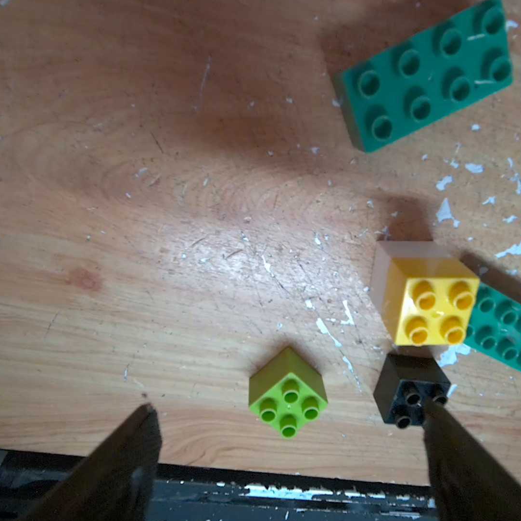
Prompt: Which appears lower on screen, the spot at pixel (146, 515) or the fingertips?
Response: the spot at pixel (146, 515)

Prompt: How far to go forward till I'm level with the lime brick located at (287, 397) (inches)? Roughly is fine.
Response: roughly 2in

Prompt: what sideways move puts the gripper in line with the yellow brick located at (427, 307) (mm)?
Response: 59mm right

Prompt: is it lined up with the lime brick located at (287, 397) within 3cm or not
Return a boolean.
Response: false

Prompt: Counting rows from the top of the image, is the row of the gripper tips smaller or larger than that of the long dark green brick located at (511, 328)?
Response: larger

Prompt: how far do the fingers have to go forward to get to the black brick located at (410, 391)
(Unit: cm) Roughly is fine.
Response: roughly 6cm

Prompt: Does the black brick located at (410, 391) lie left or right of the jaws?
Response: right

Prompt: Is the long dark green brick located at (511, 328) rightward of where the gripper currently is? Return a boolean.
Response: true

